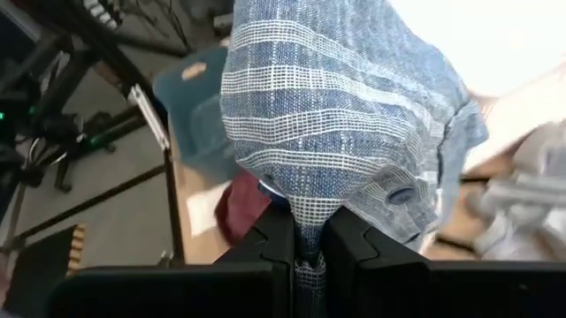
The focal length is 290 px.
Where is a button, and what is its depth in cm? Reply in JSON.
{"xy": [400, 195], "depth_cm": 10.9}
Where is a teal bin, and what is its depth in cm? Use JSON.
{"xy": [187, 96], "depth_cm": 65.9}
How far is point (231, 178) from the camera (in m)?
0.553
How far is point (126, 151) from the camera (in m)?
2.072
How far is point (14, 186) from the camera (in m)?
2.246
